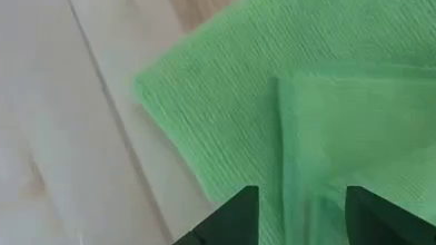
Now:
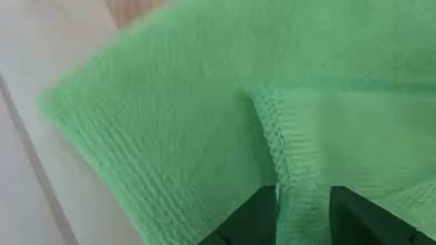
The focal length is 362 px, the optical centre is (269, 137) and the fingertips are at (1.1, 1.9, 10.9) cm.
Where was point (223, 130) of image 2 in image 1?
[262, 108]
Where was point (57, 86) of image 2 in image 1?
[141, 73]
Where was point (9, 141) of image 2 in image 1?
[105, 117]
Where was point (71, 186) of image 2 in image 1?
[151, 153]
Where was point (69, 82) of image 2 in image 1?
[150, 70]
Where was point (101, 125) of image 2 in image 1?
[174, 102]
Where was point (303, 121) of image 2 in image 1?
[319, 102]
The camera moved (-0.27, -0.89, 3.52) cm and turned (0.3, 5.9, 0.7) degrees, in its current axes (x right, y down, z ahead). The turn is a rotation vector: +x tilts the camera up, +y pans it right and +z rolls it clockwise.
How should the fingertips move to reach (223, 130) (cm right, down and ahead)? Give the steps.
Match in image 1: (262, 108)
Lens distortion: small
Without the rotation = (262, 108) rotated by (-0.3, -5.9, -0.7) degrees = (224, 110)
Parallax in y = 110 − 130 = -20 px
Pixels from centre = 110 − 137 = -27 px
Depth = (focal length × move down − pixels from centre × move ahead) ÷ parallax = (362 × (-0.89) − (-27) × 3.52) ÷ (-20) = (-322.18 − (-95.04)) ÷ (-20) = -227.14 ÷ (-20) = 11.4 cm
Right of the camera = (x − centre x) × depth ÷ focal length = (223 − 269) × 11.4 ÷ 362 = -1.4 cm
Down from the camera = (y − centre y) × depth ÷ focal length = (130 − 137) × 11.4 ÷ 362 = -0.2 cm
Offset = (right, down, depth) − fingertips = (-1.4, -0.2, 11.4) − (1.1, 1.9, 10.9) = (-2.5, -2.1, 0.5) cm
Would closing now pinch that exact spot? maybe
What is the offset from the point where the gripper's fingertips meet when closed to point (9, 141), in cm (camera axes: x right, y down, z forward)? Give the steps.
Match in image 1: (105, 117)
Lens distortion: small
Without the rotation = (105, 117) rotated by (-0.3, -5.9, -0.7) degrees = (58, 120)
Parallax in x = 58 − 9 = 49 px
Pixels from centre = 58 − 269 = -211 px
Depth = (focal length × move right − pixels from centre × move ahead) ÷ parallax = (362 × (-0.27) − (-211) × 3.52) ÷ 49 = (-97.74 − (-742.72)) ÷ 49 = 644.98 ÷ 49 = 13.2 cm
Right of the camera = (x − centre x) × depth ÷ focal length = (9 − 269) × 13.2 ÷ 362 = -9.5 cm
Down from the camera = (y − centre y) × depth ÷ focal length = (141 − 137) × 13.2 ÷ 362 = 0.1 cm
Offset = (right, down, depth) − fingertips = (-9.5, 0.1, 13.2) − (1.1, 1.9, 10.9) = (-10.6, -1.8, 2.3) cm
Would closing now pinch that exact spot? no
